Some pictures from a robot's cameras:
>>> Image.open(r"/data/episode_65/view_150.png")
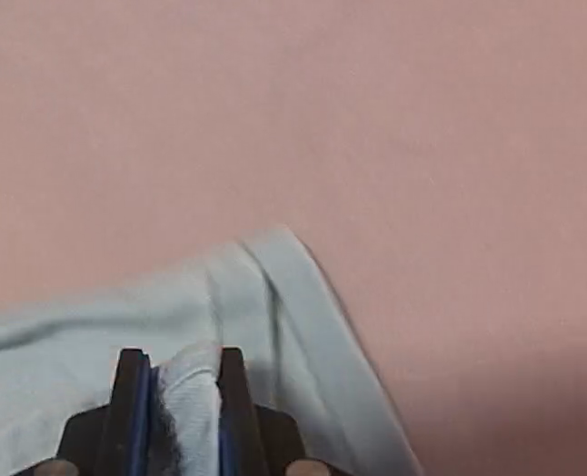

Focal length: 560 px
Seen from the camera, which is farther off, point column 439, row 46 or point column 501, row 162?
Probably point column 439, row 46.

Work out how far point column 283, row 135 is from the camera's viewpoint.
Approximately 20.3 cm.

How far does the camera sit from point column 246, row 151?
That's 20.2 cm.

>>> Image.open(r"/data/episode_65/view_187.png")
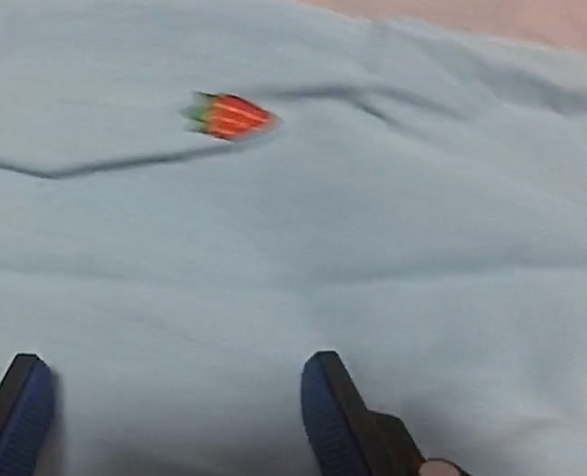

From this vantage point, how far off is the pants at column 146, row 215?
Somewhere near 13.4 cm.

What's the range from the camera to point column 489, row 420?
Around 12.2 cm.

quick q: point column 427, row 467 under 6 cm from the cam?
No.

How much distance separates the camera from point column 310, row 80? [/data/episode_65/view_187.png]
The depth is 16.3 cm.

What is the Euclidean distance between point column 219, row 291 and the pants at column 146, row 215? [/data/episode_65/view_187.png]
I get 2.7 cm.

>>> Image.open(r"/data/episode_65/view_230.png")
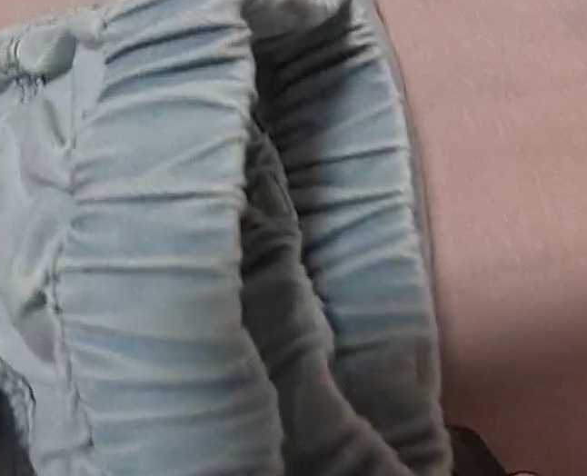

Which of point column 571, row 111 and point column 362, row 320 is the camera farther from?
Point column 571, row 111, by depth.

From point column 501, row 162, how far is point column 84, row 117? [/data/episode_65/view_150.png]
They're about 17.6 cm apart.

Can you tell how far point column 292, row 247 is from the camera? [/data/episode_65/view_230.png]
Maybe 9.8 cm.

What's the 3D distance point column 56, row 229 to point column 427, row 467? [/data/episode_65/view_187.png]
It's about 10.1 cm.

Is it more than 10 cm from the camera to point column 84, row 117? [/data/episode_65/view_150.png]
Yes.

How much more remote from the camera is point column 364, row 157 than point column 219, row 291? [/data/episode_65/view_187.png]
Close to 2.4 cm.

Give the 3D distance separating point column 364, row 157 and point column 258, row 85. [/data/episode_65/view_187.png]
Estimated: 3.8 cm.

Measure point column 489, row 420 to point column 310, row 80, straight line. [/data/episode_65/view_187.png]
My estimate is 10.7 cm.

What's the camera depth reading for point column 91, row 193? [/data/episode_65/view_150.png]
It's 20.7 cm away.

